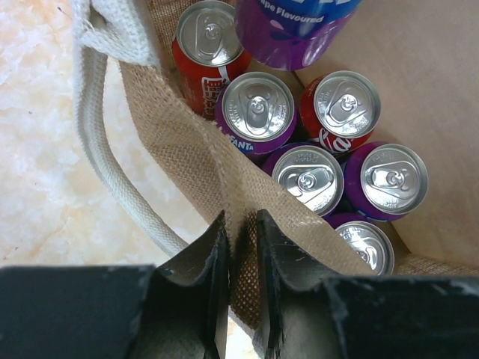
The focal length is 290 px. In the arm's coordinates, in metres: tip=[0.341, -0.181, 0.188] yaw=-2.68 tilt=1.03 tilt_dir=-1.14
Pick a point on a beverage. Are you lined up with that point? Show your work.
Beverage: pixel (303, 167)
Spot straight below the gripper: (245, 217)
Offset right in the picture ≈ 0.044 m
Offset up in the picture ≈ 0.039 m
Picture right, in the arm's axes = (cos(yaw), sin(yaw)) = (cos(-2.68), sin(-2.68)) = (-0.895, -0.445)
Picture up, in the arm's axes = (-sin(yaw), cos(yaw)) = (0.445, -0.895)
Move = offset right × picture right + offset up × picture up = 0.044 × (-0.895, -0.445) + 0.039 × (0.445, -0.895) = (-0.022, -0.054) m
New position = tip + move = (0.341, -0.181) + (-0.022, -0.054) = (0.319, -0.235) m
Length of the move = √((-0.022)² + (-0.054)²) = 0.058 m
Lined up (within 0.02 m)? 0.058 ≥ 0.02, so no
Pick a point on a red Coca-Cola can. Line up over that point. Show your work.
Red Coca-Cola can: pixel (340, 108)
Spot straight below the gripper: (245, 217)
Offset right in the picture ≈ 0.073 m
Offset up in the picture ≈ 0.083 m
Picture right, in the arm's axes = (cos(yaw), sin(yaw)) = (cos(-2.68), sin(-2.68)) = (-0.895, -0.445)
Picture up, in the arm's axes = (-sin(yaw), cos(yaw)) = (0.445, -0.895)
Move = offset right × picture right + offset up × picture up = 0.073 × (-0.895, -0.445) + 0.083 × (0.445, -0.895) = (-0.028, -0.107) m
New position = tip + move = (0.341, -0.181) + (-0.028, -0.107) = (0.313, -0.288) m
Length of the move = √((-0.028)² + (-0.107)²) = 0.111 m
Lined up before the move (within 0.02 m)? 0.111 ≥ 0.02, so no
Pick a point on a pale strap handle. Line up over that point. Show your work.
Pale strap handle: pixel (110, 28)
Spot straight below the gripper: (245, 217)
Offset right in the picture ≈ -0.055 m
Offset up in the picture ≈ 0.072 m
Picture right, in the arm's axes = (cos(yaw), sin(yaw)) = (cos(-2.68), sin(-2.68)) = (-0.895, -0.445)
Picture up, in the arm's axes = (-sin(yaw), cos(yaw)) = (0.445, -0.895)
Move = offset right × picture right + offset up × picture up = -0.055 × (-0.895, -0.445) + 0.072 × (0.445, -0.895) = (0.081, -0.040) m
New position = tip + move = (0.341, -0.181) + (0.081, -0.040) = (0.422, -0.221) m
Length of the move = √(0.081² + (-0.040)²) = 0.090 m
Lined up before the move (within 0.02 m)? 0.090 ≥ 0.02, so no
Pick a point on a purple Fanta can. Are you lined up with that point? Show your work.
Purple Fanta can: pixel (287, 34)
Spot straight below the gripper: (245, 217)
Offset right in the picture ≈ 0.020 m
Offset up in the picture ≈ 0.087 m
Picture right, in the arm's axes = (cos(yaw), sin(yaw)) = (cos(-2.68), sin(-2.68)) = (-0.895, -0.445)
Picture up, in the arm's axes = (-sin(yaw), cos(yaw)) = (0.445, -0.895)
Move = offset right × picture right + offset up × picture up = 0.020 × (-0.895, -0.445) + 0.087 × (0.445, -0.895) = (0.021, -0.087) m
New position = tip + move = (0.341, -0.181) + (0.021, -0.087) = (0.362, -0.268) m
Length of the move = √(0.021² + (-0.087)²) = 0.089 m
Lined up (within 0.02 m)? 0.089 ≥ 0.02, so no
